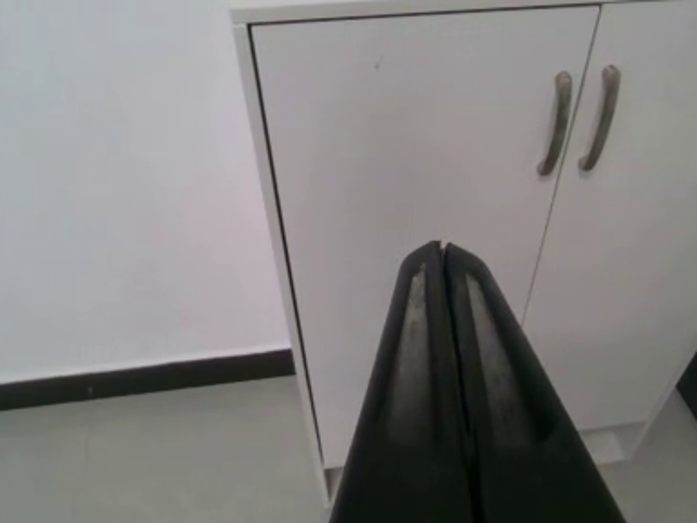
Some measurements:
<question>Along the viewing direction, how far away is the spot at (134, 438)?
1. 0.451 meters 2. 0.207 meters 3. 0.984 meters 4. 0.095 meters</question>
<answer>3</answer>
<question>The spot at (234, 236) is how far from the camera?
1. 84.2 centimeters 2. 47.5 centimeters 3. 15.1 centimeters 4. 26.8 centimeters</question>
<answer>1</answer>
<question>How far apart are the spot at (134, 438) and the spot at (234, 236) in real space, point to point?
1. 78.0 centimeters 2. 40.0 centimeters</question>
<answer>2</answer>
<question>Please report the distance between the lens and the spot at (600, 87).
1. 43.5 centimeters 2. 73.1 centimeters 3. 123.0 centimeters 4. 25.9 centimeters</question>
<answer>1</answer>
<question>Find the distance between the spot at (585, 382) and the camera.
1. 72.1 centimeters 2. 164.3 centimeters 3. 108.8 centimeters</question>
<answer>1</answer>
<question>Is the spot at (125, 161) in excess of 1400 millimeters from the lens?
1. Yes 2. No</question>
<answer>2</answer>
